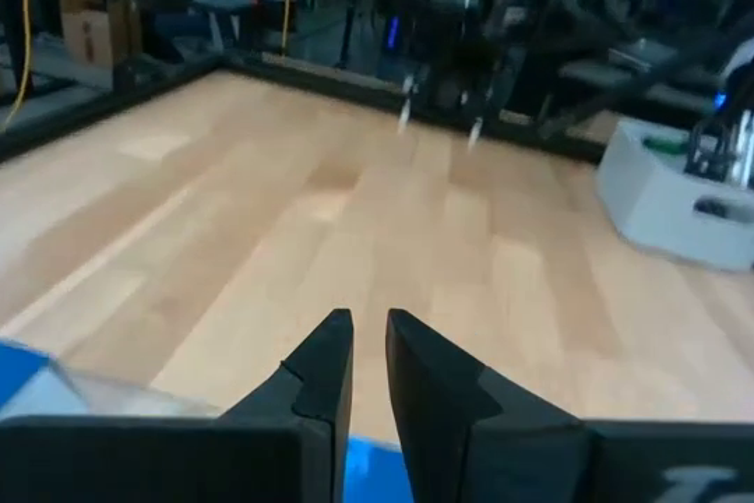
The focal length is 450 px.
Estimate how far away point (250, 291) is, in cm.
31.7
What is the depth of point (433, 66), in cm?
67.0
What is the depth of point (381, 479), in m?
0.161
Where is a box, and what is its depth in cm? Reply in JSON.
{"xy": [102, 23], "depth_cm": 333.8}
